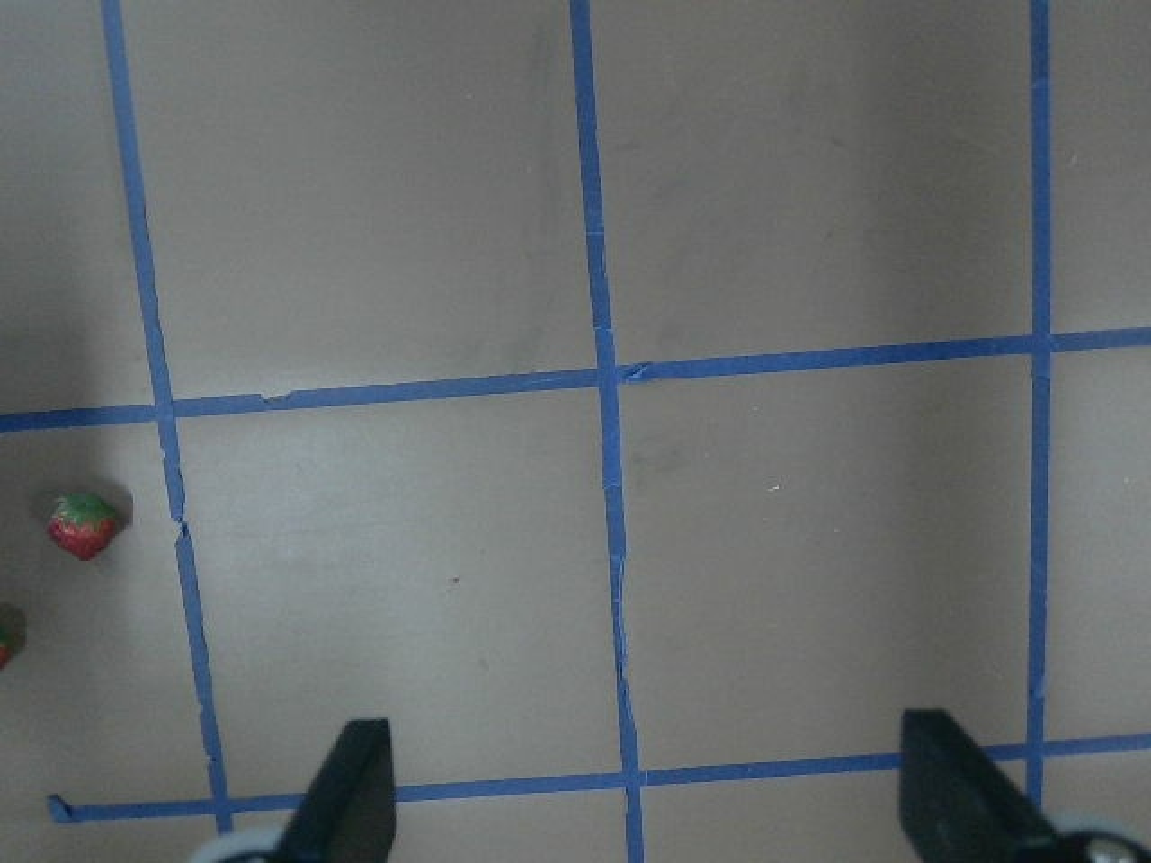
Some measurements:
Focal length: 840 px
Is the small strawberry at (81, 525)'s width bigger than 2cm? (yes/no) Answer: Yes.
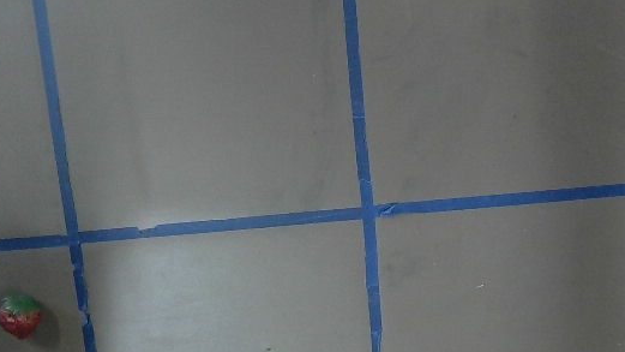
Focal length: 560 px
Is the small red strawberry's width bigger than 1cm? (yes/no) Answer: Yes.
